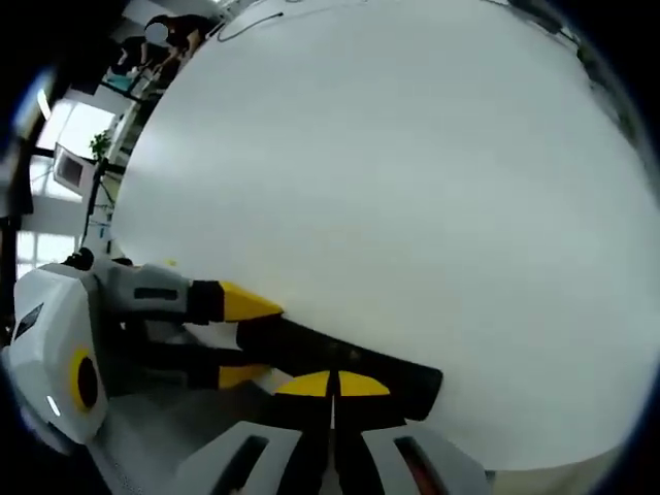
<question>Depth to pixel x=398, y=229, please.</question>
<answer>13 cm</answer>
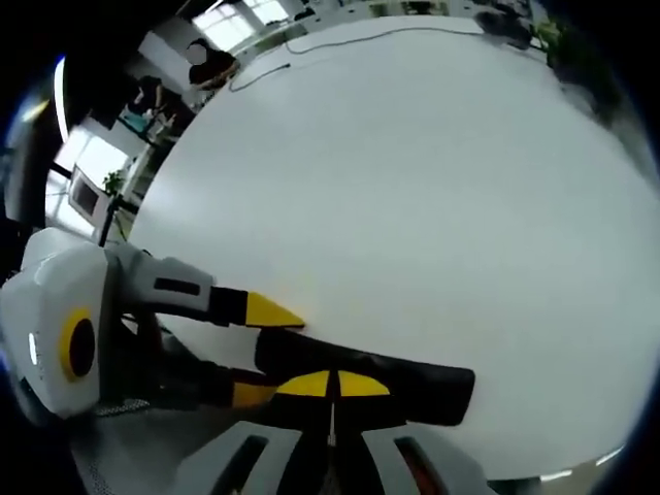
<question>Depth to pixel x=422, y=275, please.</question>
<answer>13 cm</answer>
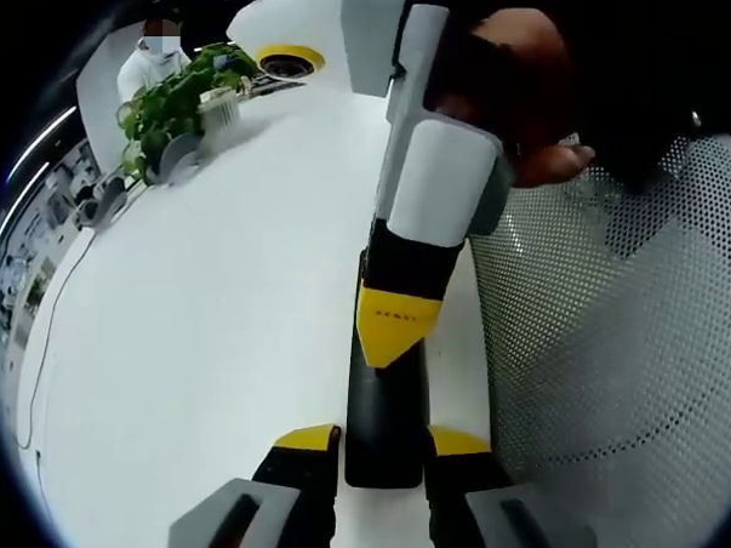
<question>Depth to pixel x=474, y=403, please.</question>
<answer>12 cm</answer>
